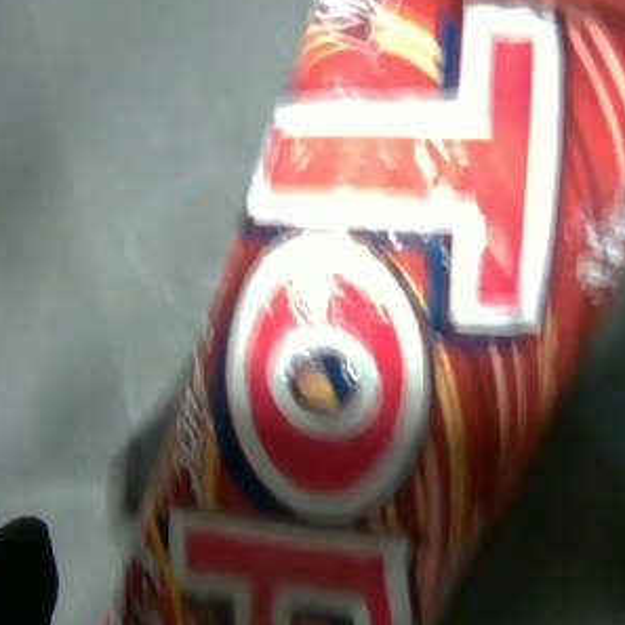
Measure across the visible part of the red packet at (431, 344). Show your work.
Real size ≈ 4.2 cm
Opposite edges: (223, 277), (567, 389)
Size in the image = √((567 - 223)² + (389 - 277)²) = 362 px
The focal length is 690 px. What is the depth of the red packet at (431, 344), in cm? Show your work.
Depth = focal length · real size / size in the image = 690 · 4.2 / 362 = 8.0 cm
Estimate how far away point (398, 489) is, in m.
0.079
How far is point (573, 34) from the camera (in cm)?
6.8
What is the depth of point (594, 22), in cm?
6.9
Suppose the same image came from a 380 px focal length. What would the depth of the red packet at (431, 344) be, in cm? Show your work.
Depth = focal length · real size / size in the image = 380 · 4.2 / 362 = 4.4 cm
